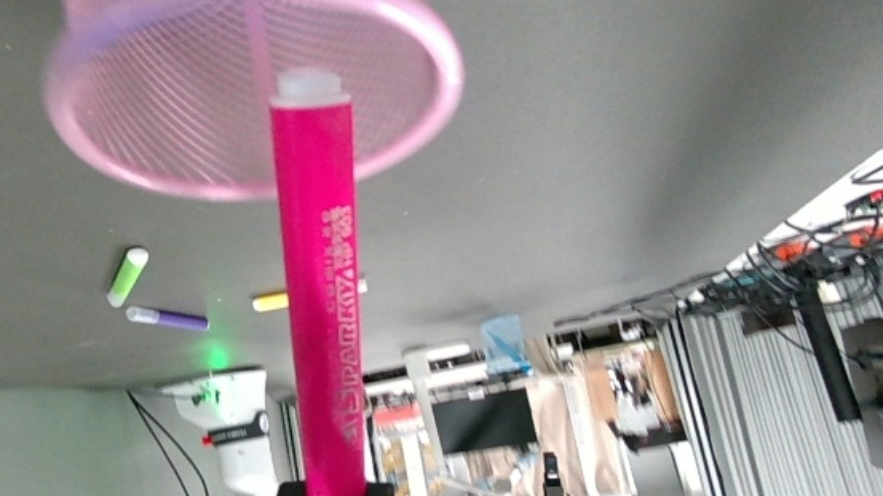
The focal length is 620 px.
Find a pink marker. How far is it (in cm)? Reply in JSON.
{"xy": [313, 125], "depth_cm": 10.6}
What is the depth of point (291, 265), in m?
0.120
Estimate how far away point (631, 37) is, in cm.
30.7
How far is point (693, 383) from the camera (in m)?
1.426
